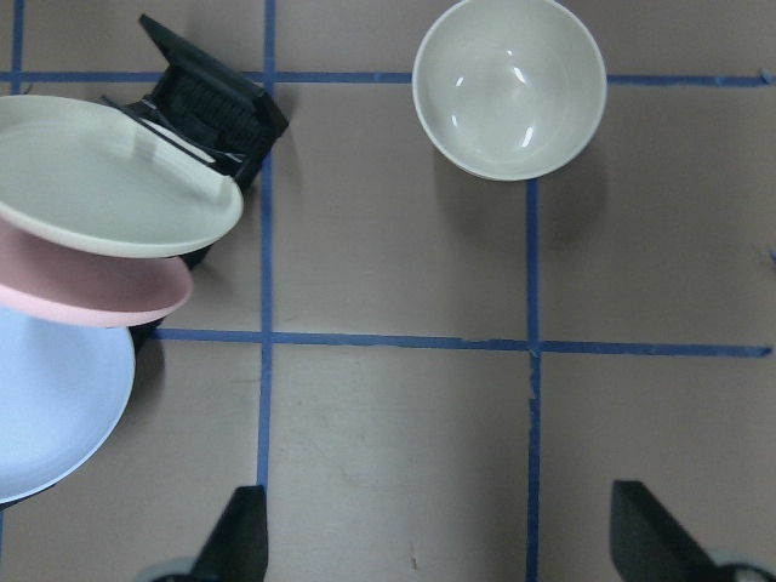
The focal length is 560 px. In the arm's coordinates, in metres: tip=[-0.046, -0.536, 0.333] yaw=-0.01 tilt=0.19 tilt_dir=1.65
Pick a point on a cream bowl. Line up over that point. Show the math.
Cream bowl: at (511, 72)
Going straight down, the gripper lands at: (416, 387)
Gap right in the image ≈ 0.088 m
Gap up in the image ≈ 0.275 m
Image right, in the arm's axes = (cos(yaw), sin(yaw)) = (cos(-0.01), sin(-0.01)) = (1.000, -0.010)
Image up, in the arm's axes = (-sin(yaw), cos(yaw)) = (0.010, 1.000)
Move = gap right × image right + gap up × image up = 0.088 × (1.000, -0.010) + 0.275 × (0.010, 1.000) = (0.091, 0.274) m
New position = tip + move = (-0.046, -0.536) + (0.091, 0.274) = (0.045, -0.262) m
Distance to move = √(0.091² + 0.274²) = 0.289 m
Lined up before the move (within 0.02 m)? 0.289 ≥ 0.02, so no
